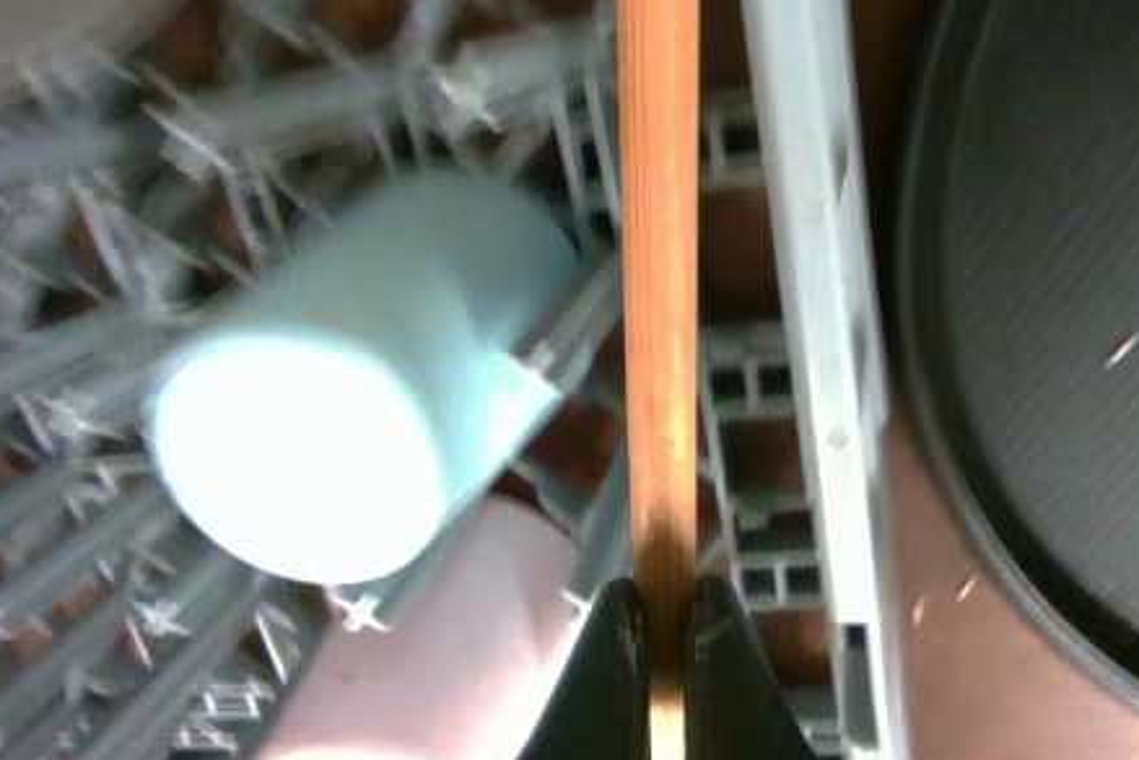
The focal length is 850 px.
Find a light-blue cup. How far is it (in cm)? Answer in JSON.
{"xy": [348, 403], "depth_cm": 15.1}
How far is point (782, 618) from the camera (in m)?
0.281
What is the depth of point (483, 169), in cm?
23.4
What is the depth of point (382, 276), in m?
0.168
